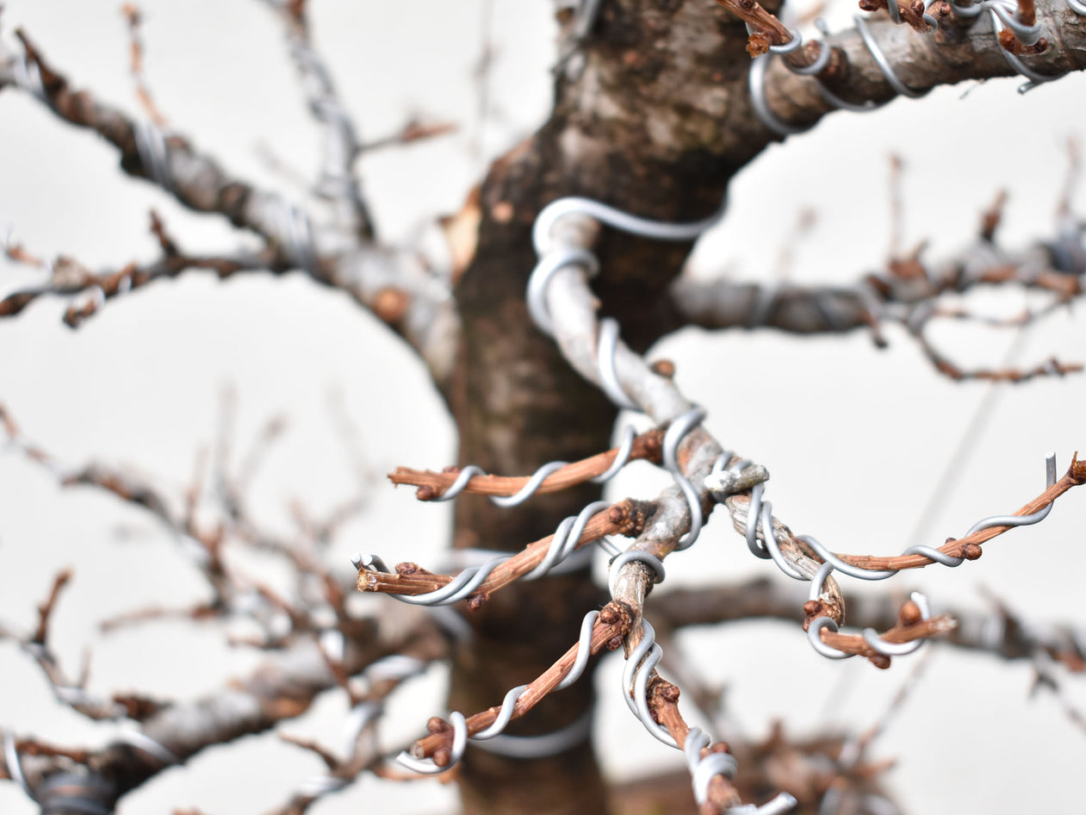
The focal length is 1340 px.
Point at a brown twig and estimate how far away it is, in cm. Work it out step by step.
Location: (515, 564)
Endpoints: (358, 589), (650, 514)
Span in pixels = √((650 - 358)² + (589 - 514)²) = 301 px
Physical span ≈ 6.5 cm
Depth = focal length × physical span / span in pixels = 1340 × 6.5 / 301 = 28.9 cm
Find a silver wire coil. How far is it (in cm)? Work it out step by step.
Location: (487, 567)
Endpoints: (390, 594), (611, 505)
Span in pixels = √((611 - 390)² + (594 - 505)²) = 238 px
Physical span ≈ 5.0 cm
Depth = focal length × physical span / span in pixels = 1340 × 5.0 / 238 = 28.2 cm
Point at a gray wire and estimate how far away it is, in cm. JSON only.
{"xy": [729, 771], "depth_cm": 26.2}
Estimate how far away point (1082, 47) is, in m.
0.298
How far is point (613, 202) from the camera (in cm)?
42.5
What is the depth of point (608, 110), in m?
0.412
